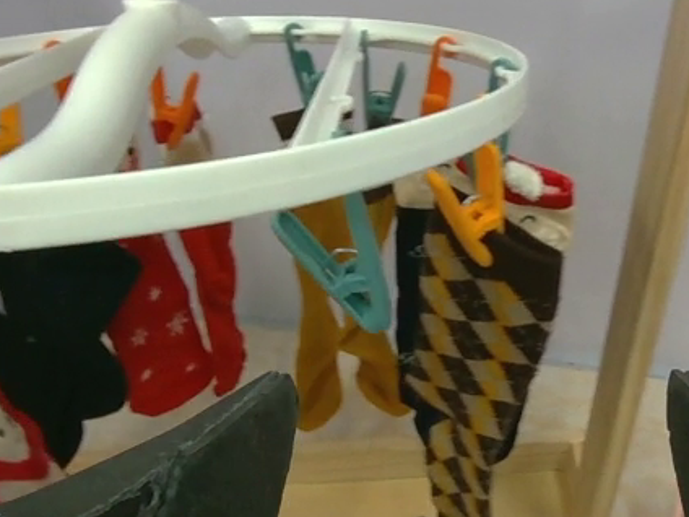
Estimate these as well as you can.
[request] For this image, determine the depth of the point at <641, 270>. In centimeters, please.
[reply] 38.6
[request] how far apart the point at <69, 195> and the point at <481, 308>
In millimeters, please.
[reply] 193
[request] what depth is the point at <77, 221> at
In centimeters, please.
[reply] 18.6
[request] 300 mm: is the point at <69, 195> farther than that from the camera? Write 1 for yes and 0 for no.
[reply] 0
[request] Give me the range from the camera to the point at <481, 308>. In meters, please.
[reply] 0.324
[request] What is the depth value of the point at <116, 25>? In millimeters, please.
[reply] 307
